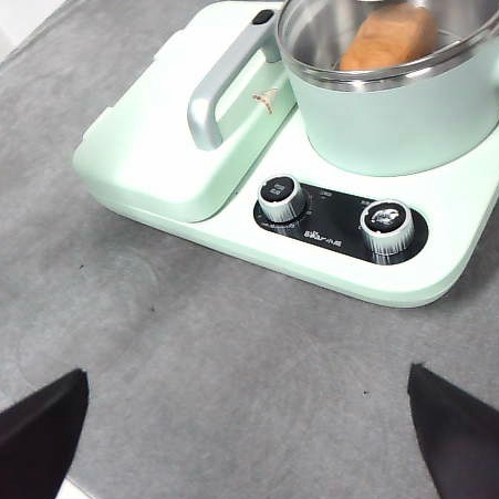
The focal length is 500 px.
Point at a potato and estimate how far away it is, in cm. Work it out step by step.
Pixel: (388, 37)
Edges: (346, 48), (435, 24)
Size in pixels = √((435 − 346)² + (48 − 24)²) = 92 px
True size ≈ 6.5 cm
Distance = focal length × true size / size in pixels = 500 × 6.5 / 92 = 35.3 cm
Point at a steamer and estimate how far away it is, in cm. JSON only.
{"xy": [394, 123], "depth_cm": 33.2}
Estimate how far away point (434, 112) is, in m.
0.324
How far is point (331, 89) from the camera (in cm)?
32.8
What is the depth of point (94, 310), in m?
0.464
